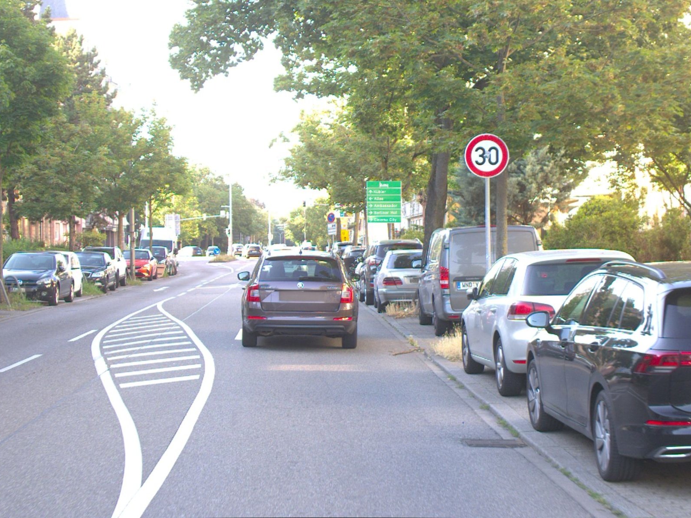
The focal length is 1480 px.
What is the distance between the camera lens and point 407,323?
28.9 metres

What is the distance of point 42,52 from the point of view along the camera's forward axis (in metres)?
37.1

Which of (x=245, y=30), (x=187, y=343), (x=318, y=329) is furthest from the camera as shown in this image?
(x=245, y=30)

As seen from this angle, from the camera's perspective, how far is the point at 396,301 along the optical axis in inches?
1292

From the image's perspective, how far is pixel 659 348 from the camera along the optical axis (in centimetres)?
937

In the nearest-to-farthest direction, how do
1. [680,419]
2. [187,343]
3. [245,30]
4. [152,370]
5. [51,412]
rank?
[680,419]
[51,412]
[152,370]
[187,343]
[245,30]

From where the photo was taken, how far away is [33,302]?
122 ft

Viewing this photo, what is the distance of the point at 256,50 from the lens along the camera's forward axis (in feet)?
102

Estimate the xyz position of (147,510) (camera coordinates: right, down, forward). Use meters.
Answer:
(-1.14, 1.44, 8.52)

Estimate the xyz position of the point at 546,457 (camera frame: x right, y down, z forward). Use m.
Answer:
(1.57, 1.53, 11.53)

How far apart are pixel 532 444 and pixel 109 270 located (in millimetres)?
40721

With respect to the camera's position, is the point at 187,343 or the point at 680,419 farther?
the point at 187,343

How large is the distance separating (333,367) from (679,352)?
996 cm

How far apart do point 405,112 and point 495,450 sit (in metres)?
25.1

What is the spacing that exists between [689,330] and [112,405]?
6.38 metres

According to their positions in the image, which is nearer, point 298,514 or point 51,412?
point 298,514

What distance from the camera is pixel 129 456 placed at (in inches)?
423

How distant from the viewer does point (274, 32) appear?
2910cm

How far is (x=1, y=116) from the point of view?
2993cm

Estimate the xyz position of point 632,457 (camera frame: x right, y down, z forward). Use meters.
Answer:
(1.83, 1.26, 9.49)

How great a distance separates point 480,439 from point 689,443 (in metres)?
3.60

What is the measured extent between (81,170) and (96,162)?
902mm

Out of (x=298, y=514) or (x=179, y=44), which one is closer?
(x=298, y=514)
